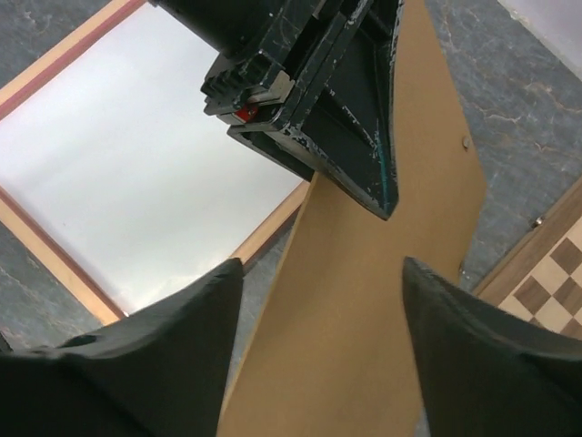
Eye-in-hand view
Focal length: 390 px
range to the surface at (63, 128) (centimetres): 47.0
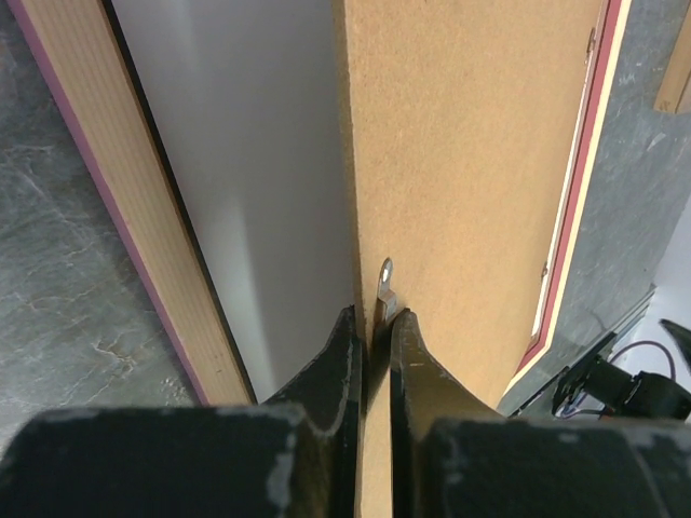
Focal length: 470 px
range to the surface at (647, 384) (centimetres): 65.5
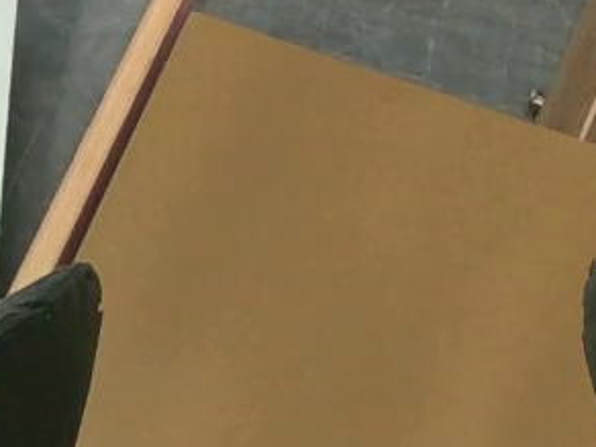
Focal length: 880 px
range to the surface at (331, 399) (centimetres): 41.5
